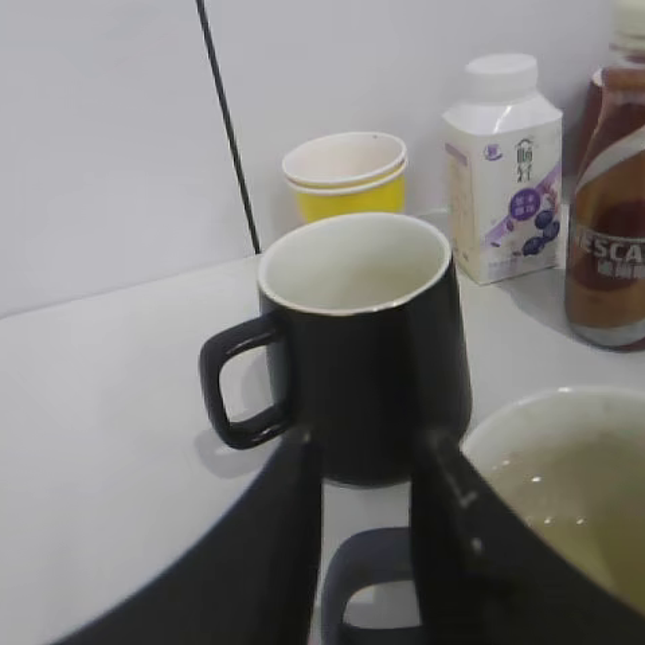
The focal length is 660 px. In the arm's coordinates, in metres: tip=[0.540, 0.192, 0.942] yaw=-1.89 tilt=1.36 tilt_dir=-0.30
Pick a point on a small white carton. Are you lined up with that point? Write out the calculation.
Small white carton: at (503, 168)
Spot straight below the gripper: below the image
Gap right in the image ~ 0.075 m
Gap up in the image ~ 0.267 m
Image right, in the arm's axes = (cos(yaw), sin(yaw)) = (cos(-1.89), sin(-1.89)) = (-0.314, -0.949)
Image up, in the arm's axes = (-sin(yaw), cos(yaw)) = (0.949, -0.314)
Move = gap right * image right + gap up * image up = 0.075 * (-0.314, -0.949) + 0.267 * (0.949, -0.314) = (0.230, -0.155) m
Goal = tip + move = (0.540, 0.192) + (0.230, -0.155) = (0.770, 0.037) m
Length of the move = sqrt(0.230**2 + (-0.155)**2) = 0.277 m
Lined up (within 0.02 m)? 0.277 >= 0.02, so no
